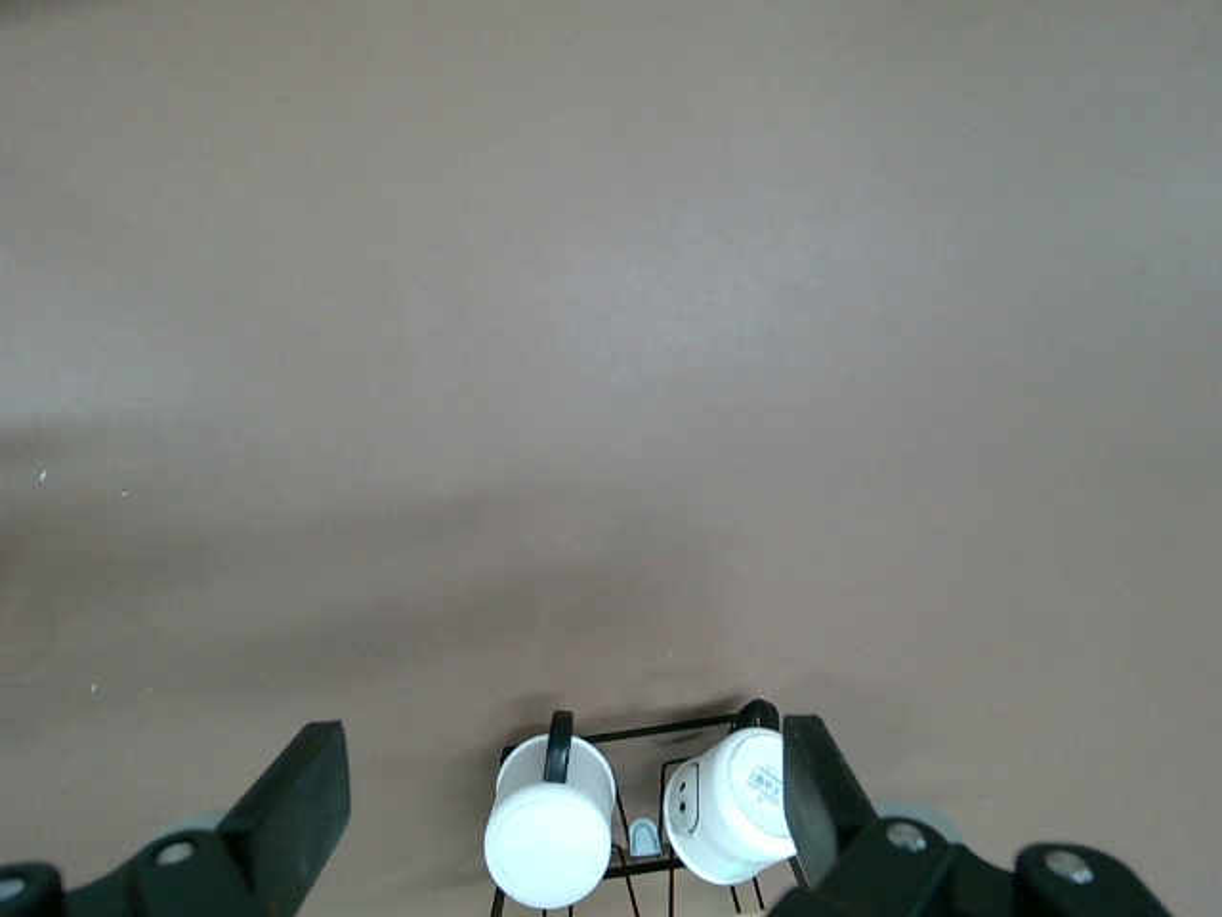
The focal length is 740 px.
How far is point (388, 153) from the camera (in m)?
0.582
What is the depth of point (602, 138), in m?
0.586
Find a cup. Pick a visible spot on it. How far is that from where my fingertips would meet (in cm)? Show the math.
Where the fingertips would meet: at (567, 730), depth: about 16.4 cm
Cup: at (548, 822), depth: about 49.4 cm
Ahead = object depth - fingertip depth = 49.4 - 16.4 = 33.0 cm
Right of the fingertips: about -3.4 cm
Down from the fingertips: about 18.3 cm
Total distance = sqrt(ahead^2 + right^2 + down^2) = sqrt(33.0^2 + (-3.4)^2 + 18.3^2) = 37.9 cm
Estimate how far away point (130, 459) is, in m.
0.605
